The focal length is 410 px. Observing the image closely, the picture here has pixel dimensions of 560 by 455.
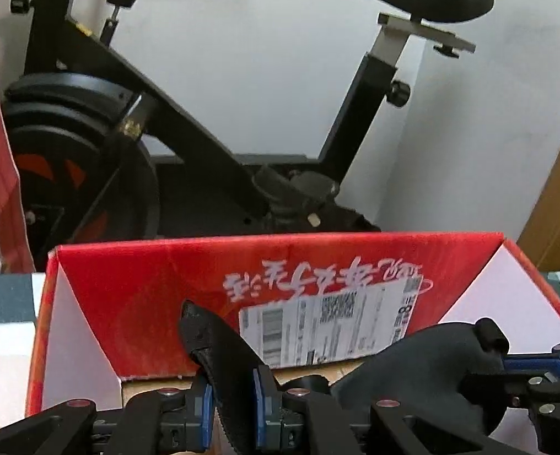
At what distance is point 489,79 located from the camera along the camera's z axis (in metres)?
0.730

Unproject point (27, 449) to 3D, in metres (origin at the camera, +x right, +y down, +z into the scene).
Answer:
(-0.050, 0.044, 0.063)

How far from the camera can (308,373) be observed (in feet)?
0.941

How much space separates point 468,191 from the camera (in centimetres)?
81.4

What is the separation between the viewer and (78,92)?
611mm

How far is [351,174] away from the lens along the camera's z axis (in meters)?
1.161

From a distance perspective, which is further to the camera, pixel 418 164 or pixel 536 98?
pixel 418 164

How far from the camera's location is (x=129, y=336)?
227 millimetres

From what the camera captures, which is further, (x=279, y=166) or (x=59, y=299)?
(x=279, y=166)

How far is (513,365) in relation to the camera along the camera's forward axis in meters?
0.181

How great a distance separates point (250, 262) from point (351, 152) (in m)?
0.616

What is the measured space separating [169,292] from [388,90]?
641 mm

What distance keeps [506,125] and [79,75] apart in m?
0.774

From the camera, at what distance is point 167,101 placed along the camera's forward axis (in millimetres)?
681

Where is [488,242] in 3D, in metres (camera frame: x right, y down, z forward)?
(0.152, 0.007, 0.272)

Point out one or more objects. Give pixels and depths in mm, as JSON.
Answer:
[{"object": "black exercise bike", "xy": [151, 125], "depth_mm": 699}, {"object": "open red cardboard box", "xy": [140, 301], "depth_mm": 213}, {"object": "black soft eye mask", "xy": [416, 373], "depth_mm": 204}]

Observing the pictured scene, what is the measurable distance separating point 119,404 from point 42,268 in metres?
0.646
